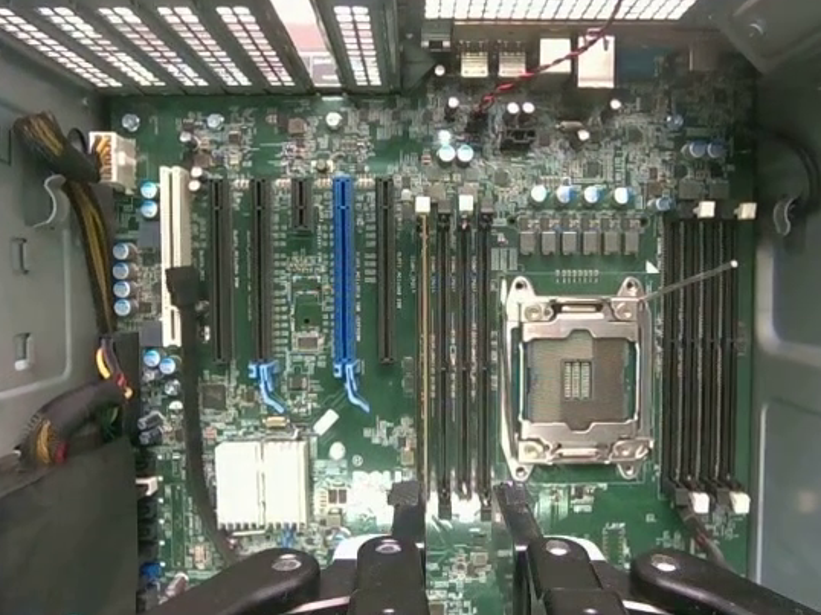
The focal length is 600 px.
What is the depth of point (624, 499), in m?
0.309
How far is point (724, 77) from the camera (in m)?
0.303
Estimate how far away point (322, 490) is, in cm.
30.5
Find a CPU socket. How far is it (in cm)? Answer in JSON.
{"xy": [574, 374], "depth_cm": 30.3}
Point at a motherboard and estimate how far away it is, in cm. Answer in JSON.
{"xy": [458, 301], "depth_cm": 30.1}
